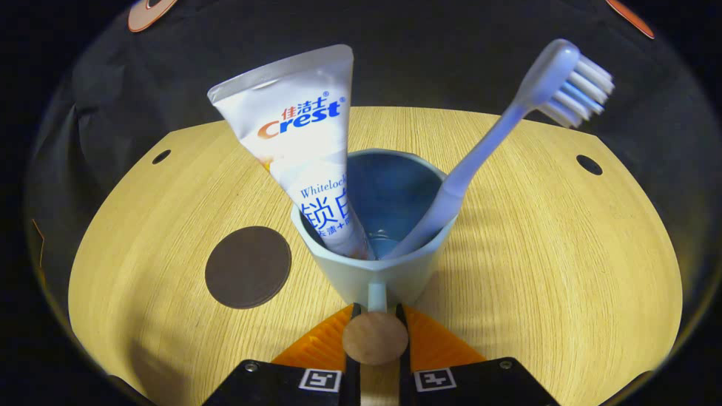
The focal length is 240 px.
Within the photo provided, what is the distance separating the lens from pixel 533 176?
0.24 m

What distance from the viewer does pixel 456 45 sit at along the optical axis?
23.7cm

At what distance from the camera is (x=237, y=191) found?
262mm

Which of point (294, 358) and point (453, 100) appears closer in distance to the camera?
point (294, 358)

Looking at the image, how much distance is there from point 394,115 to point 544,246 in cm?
29.9

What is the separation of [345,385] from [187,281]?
21.1 cm

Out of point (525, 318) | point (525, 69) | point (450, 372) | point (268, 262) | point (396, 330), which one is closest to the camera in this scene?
point (450, 372)

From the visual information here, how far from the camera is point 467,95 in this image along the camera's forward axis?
317mm

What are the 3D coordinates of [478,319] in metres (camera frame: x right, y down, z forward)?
(0.087, 0.099, 0.141)

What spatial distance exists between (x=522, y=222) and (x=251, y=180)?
30.9 centimetres

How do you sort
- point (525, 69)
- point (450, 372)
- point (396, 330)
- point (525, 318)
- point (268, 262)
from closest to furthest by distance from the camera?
point (450, 372) → point (396, 330) → point (525, 318) → point (268, 262) → point (525, 69)

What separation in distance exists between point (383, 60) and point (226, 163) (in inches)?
11.14

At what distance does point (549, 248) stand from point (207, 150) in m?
0.50

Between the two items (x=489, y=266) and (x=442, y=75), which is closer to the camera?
(x=489, y=266)

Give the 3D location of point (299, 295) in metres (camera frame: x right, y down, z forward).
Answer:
(-0.050, 0.083, 0.171)

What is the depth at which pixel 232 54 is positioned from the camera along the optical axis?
26.2 cm

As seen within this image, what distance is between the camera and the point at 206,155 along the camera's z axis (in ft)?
1.08

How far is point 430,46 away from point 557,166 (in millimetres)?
262

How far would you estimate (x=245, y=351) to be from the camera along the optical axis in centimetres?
13.8

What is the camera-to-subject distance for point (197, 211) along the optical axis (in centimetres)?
24.5

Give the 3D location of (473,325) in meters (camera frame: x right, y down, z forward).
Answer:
(0.082, 0.103, 0.139)

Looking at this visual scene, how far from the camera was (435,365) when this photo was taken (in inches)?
2.77

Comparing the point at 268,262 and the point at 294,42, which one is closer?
the point at 268,262
